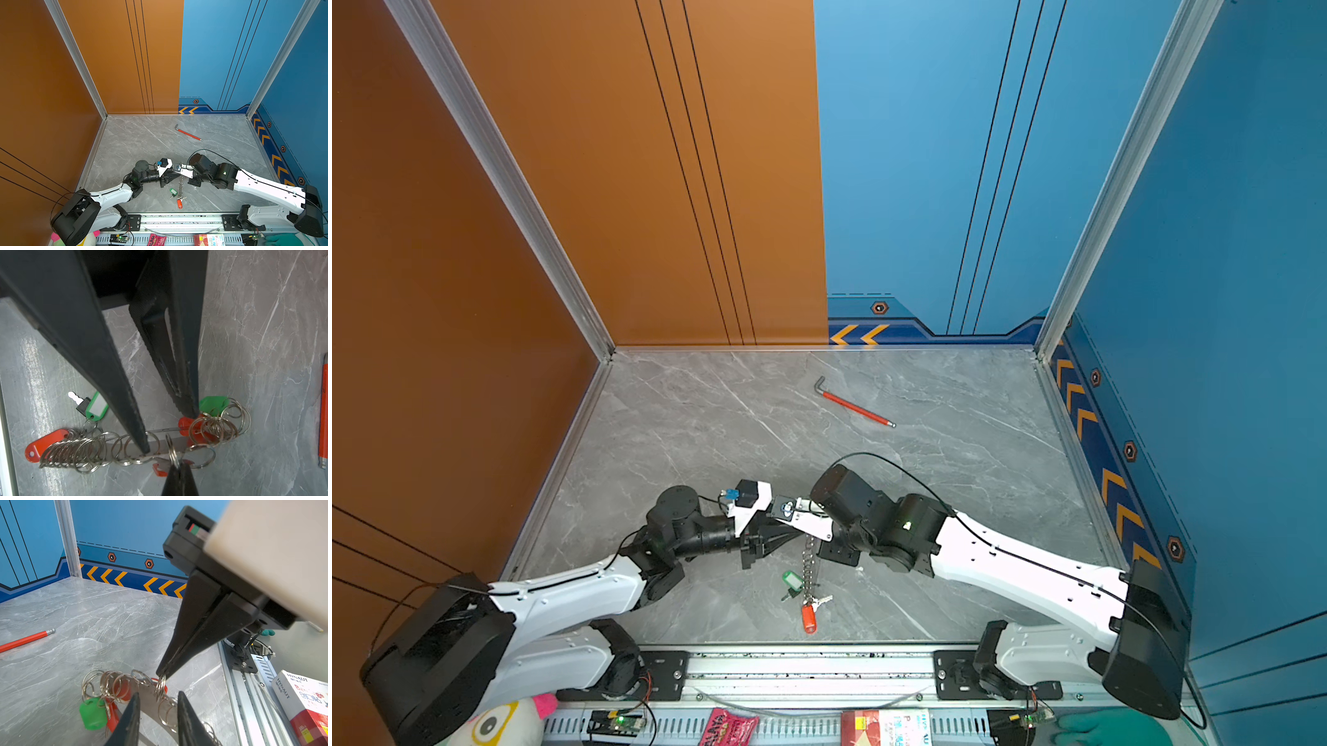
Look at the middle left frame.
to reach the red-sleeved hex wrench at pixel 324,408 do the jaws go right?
yes
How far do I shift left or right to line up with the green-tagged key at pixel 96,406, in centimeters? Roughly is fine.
10 cm to the left
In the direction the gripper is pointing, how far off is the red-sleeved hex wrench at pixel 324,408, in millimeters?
220 mm
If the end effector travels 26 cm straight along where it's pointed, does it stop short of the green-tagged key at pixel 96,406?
no
